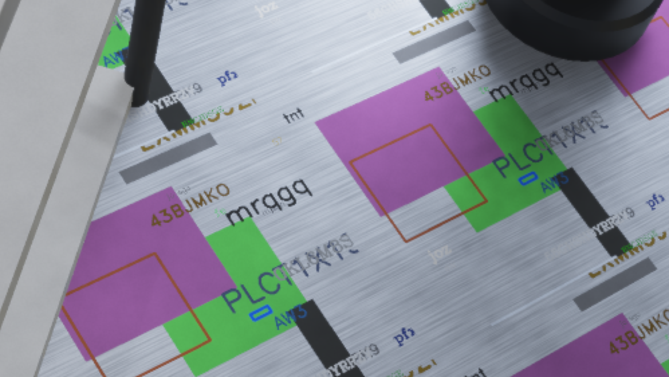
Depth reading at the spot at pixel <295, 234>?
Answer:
77.5 centimeters.
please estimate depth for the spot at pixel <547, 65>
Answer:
85.6 centimeters.
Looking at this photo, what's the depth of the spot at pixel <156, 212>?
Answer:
76.6 centimeters.
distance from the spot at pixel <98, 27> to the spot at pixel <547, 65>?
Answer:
33.9 centimeters.
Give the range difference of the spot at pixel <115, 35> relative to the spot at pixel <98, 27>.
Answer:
23.3 centimeters.
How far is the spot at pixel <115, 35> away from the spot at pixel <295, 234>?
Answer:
13.7 centimeters.
